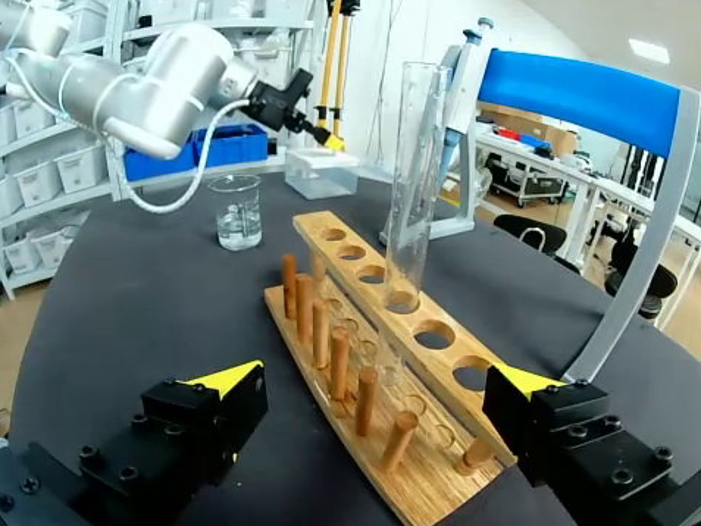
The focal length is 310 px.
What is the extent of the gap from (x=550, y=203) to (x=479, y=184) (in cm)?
134.4

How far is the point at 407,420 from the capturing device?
0.120m

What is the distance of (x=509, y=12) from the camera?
241.4 centimetres

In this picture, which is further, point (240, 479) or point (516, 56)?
point (516, 56)

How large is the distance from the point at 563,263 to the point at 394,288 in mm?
1665

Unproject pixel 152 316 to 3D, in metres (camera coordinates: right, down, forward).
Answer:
(-0.201, 0.054, 0.263)

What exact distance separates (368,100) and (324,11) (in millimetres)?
1026

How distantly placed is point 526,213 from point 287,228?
3.089 metres

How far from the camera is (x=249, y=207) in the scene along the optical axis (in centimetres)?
35.8

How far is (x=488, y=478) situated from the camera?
138 millimetres

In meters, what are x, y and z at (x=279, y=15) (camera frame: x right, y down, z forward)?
(-0.436, -1.380, 1.301)

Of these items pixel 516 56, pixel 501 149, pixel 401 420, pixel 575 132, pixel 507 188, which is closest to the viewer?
pixel 401 420

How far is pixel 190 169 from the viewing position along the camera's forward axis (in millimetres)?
1485

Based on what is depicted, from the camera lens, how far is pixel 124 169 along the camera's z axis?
4.223 feet

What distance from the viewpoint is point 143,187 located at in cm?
169.0

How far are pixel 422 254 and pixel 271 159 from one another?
1.746 metres

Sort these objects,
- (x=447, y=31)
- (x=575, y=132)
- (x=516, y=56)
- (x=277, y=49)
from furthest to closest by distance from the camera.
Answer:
(x=575, y=132)
(x=447, y=31)
(x=277, y=49)
(x=516, y=56)

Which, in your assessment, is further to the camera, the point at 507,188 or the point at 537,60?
the point at 507,188

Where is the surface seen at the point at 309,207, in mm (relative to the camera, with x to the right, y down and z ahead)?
(-69, -91, 504)

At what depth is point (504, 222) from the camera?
107.4 centimetres

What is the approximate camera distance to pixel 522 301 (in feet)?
1.020

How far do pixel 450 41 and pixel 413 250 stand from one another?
3.241 m

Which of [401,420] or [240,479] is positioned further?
[240,479]
